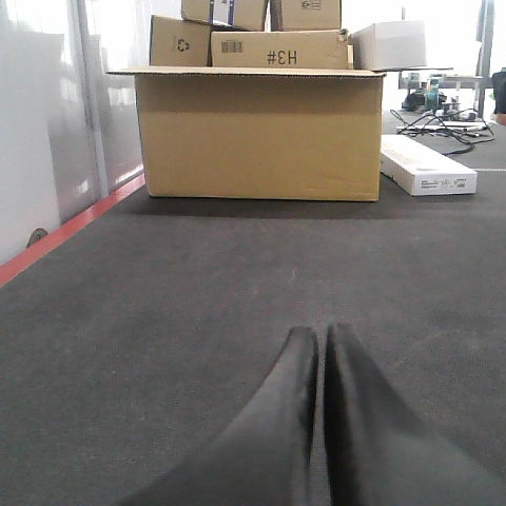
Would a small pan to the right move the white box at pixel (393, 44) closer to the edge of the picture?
no
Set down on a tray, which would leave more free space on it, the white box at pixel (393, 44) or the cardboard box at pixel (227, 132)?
the white box
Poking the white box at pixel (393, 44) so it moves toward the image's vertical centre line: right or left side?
right
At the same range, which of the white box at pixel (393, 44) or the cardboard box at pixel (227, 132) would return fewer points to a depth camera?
the white box
